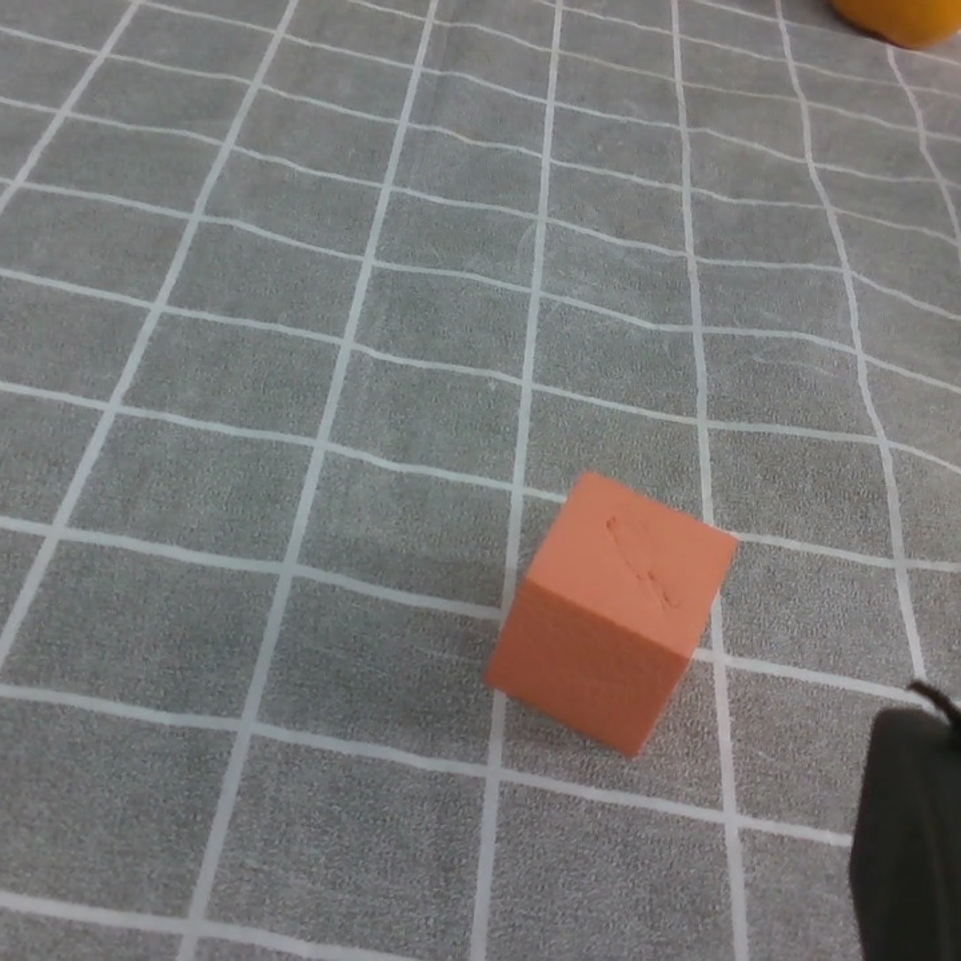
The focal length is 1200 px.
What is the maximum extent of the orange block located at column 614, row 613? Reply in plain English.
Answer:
4.7 cm, roughly.
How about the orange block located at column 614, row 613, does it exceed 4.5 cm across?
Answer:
Nope.
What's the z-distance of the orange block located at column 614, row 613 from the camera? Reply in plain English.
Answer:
Estimated at 21.7 cm.
